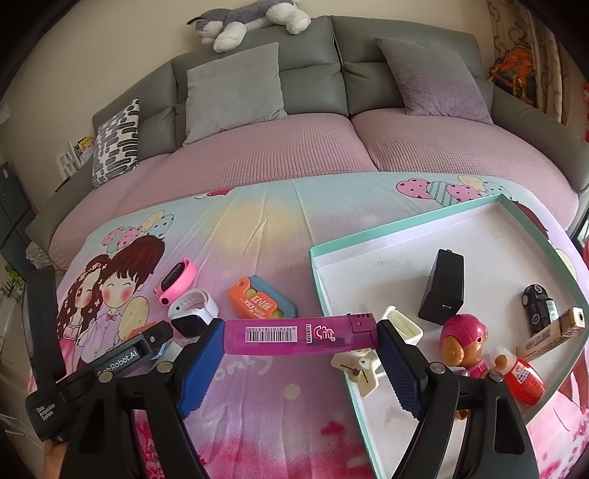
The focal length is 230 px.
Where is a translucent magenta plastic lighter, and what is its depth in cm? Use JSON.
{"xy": [300, 335], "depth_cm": 10.6}
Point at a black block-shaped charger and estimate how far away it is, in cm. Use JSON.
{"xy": [444, 287], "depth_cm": 14.5}
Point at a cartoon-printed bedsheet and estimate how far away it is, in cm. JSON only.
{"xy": [265, 228], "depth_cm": 28.8}
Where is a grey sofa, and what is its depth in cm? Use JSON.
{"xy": [313, 70], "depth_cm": 67.7}
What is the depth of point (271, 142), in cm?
51.7
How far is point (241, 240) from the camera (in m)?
0.284
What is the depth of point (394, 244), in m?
0.231
